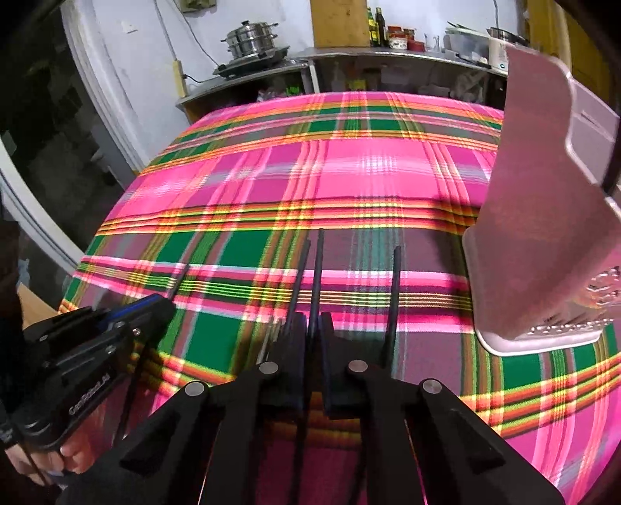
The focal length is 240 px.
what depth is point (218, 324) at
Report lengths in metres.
0.150 metres
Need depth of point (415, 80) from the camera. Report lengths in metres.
0.966 metres
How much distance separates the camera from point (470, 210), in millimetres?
162 millimetres
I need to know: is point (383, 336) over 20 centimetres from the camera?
No
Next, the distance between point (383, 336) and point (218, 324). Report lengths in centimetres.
10.6 centimetres
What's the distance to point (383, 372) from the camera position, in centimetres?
7.4 centimetres
